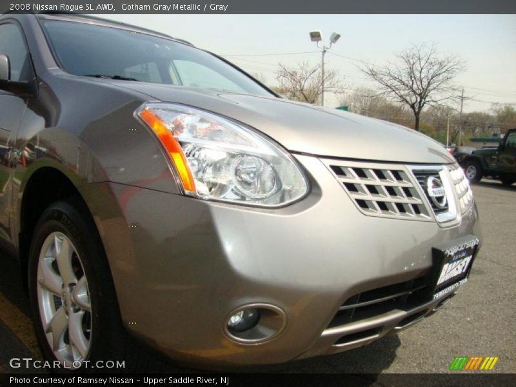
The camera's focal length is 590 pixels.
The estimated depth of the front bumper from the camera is 5 feet.
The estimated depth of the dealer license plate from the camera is 6 feet.
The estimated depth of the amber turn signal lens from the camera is 5 feet.
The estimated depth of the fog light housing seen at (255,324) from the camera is 5 feet.
